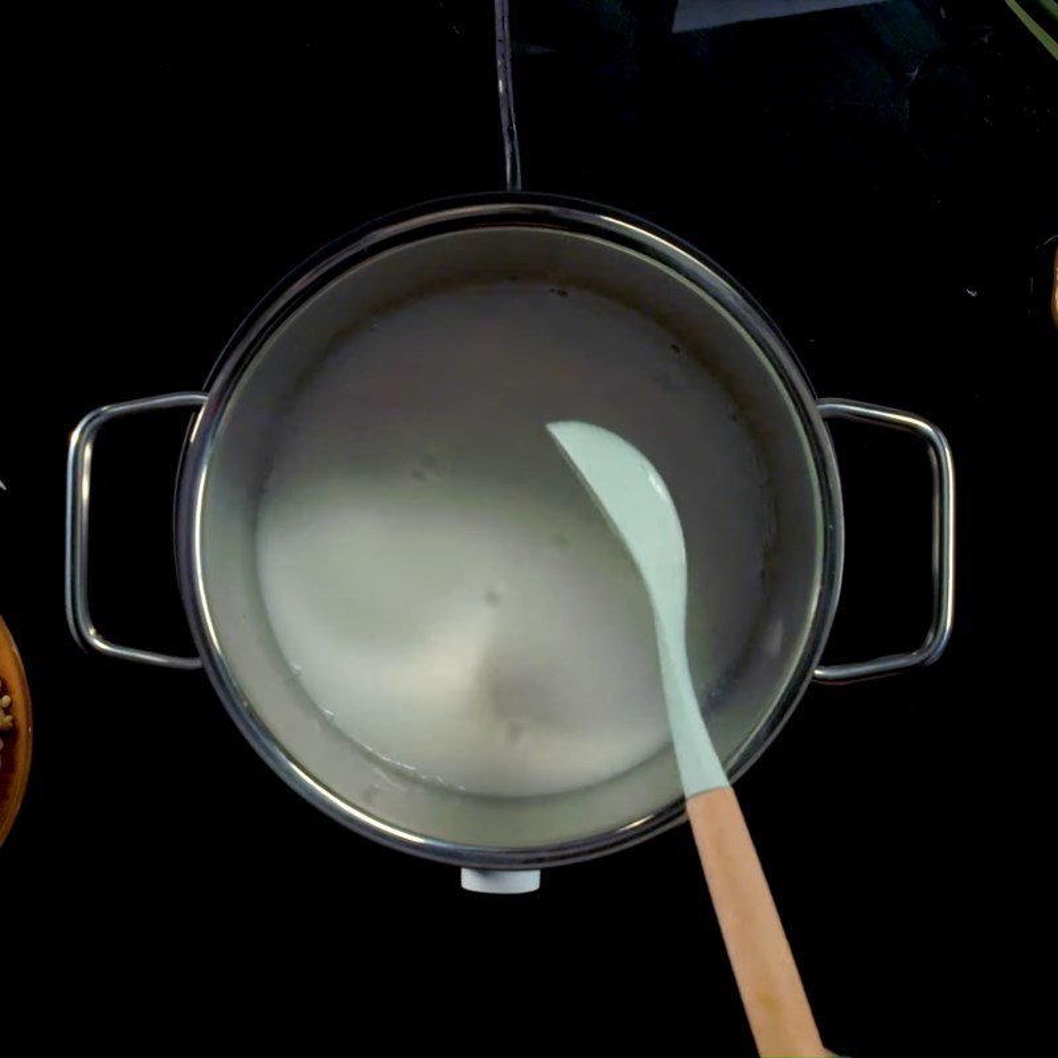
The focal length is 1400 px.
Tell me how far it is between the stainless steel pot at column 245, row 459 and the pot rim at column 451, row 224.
11.3 centimetres
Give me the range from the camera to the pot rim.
48.5 centimetres
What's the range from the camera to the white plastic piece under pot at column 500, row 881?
49.1 centimetres
